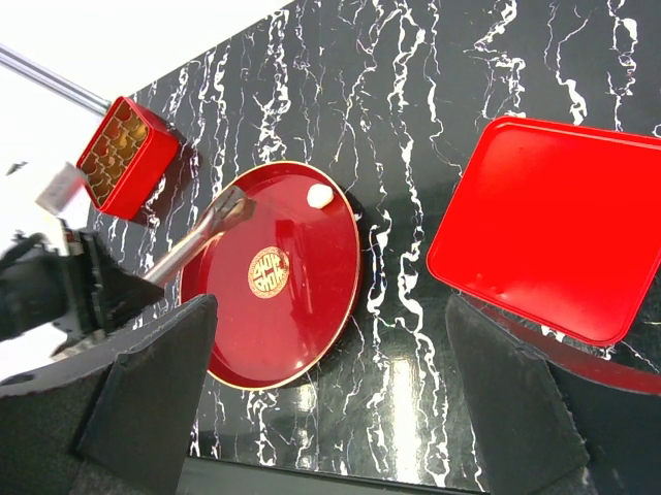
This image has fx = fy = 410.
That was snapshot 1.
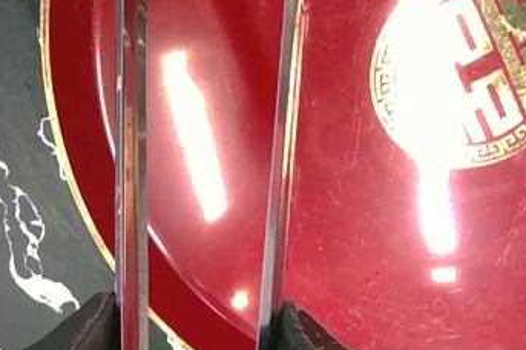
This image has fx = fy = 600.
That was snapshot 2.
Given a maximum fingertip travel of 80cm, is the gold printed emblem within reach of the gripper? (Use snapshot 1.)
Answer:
Yep.
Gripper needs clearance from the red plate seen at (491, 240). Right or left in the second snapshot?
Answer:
Left.
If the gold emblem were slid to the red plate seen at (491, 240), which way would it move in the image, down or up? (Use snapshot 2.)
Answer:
Down.
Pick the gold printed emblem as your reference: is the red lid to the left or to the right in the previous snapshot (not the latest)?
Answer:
Right.
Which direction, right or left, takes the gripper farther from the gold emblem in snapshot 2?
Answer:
Left.
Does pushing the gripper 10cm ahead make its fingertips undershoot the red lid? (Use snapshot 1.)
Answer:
Yep.
